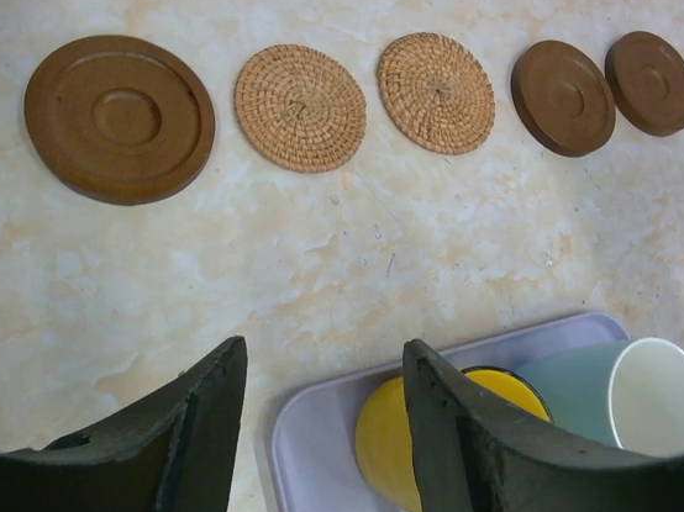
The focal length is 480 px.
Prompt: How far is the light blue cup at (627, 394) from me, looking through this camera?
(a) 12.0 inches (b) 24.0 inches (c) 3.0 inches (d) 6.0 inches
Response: a

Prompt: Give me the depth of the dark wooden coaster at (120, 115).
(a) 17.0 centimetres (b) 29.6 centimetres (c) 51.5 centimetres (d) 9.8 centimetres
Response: b

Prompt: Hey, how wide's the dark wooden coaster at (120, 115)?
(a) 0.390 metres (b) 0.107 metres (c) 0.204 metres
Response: b

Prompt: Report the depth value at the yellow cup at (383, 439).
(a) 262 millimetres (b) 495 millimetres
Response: a

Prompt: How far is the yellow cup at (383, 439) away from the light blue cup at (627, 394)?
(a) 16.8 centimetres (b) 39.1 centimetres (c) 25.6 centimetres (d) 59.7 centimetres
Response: a

